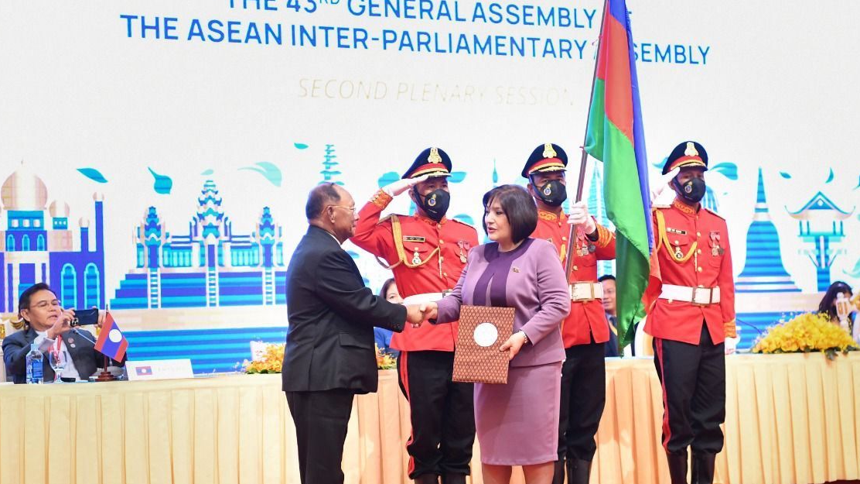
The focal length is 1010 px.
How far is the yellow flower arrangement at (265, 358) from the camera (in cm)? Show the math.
Edges: (245, 364), (282, 364)
True size ≈ 17.4 cm
Size in pixels = 282 − 245 = 37 px
Distance = focal length × true size ÷ size in pixels = 1010 × 17.4 ÷ 37 = 475.0 cm
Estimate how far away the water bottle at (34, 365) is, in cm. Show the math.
Edges: (34, 348), (35, 383)
True size ≈ 16.5 cm
Size in pixels = √((35 − 34)² + (383 − 348)²) = 35 px
Distance = focal length × true size ÷ size in pixels = 1010 × 16.5 ÷ 35 = 476.1 cm
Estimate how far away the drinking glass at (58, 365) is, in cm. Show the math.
Edges: (52, 345), (61, 380)
True size ≈ 16.9 cm
Size in pixels = √((61 − 52)² + (380 − 345)²) = 36 px
Distance = focal length × true size ÷ size in pixels = 1010 × 16.9 ÷ 36 = 474.1 cm
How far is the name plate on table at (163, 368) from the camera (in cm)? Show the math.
Edges: (126, 371), (192, 368)
True size ≈ 29.9 cm
Size in pixels = √((192 − 126)² + (371 − 368)²) = 66 px
Distance = focal length × true size ÷ size in pixels = 1010 × 29.9 ÷ 66 = 457.6 cm
